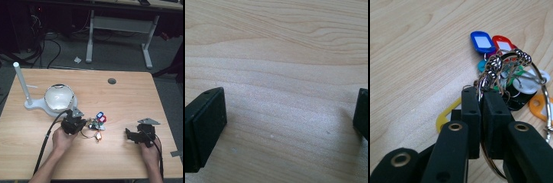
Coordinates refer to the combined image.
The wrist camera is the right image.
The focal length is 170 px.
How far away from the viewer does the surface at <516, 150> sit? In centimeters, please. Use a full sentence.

In camera coordinates, the surface at <516, 150> has a depth of 6.2 centimeters.

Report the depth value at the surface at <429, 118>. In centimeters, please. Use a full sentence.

Seen from the camera, the surface at <429, 118> lies at a depth of 14.1 centimeters.

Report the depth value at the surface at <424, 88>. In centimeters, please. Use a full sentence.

The surface at <424, 88> has a depth from the camera of 15.5 centimeters.

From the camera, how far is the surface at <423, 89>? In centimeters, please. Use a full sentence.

Measured from the camera, the surface at <423, 89> is 15.4 centimeters away.

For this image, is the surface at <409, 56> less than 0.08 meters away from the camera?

No

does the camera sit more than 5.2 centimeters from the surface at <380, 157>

Yes

